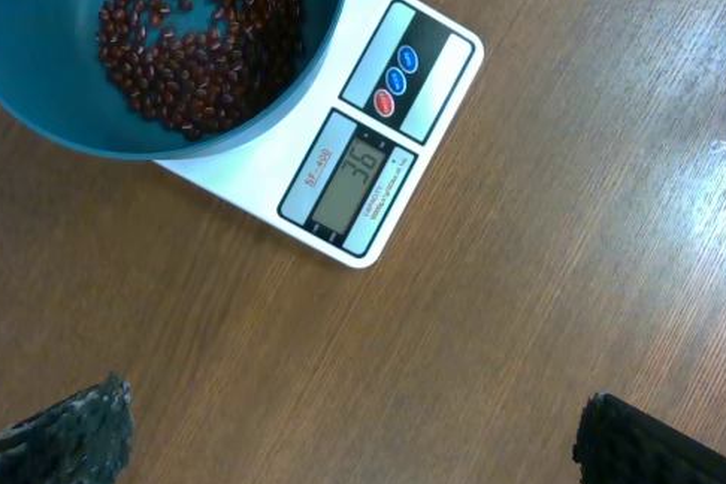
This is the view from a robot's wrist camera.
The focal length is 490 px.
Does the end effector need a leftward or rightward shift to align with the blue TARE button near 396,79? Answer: Right
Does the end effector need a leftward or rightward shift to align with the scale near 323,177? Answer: Left
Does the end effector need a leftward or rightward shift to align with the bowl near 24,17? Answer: Left
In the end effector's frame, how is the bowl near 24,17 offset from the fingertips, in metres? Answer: Left: 0.160 metres; up: 0.069 metres; forward: 0.180 metres
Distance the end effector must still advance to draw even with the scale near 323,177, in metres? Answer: 0.190 metres
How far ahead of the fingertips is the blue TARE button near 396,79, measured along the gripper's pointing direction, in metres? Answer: 0.218 metres
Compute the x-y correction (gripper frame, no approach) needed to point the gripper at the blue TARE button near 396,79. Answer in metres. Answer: Right: 0.019 metres; up: 0.035 metres
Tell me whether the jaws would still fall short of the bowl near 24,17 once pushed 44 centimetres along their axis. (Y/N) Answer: N
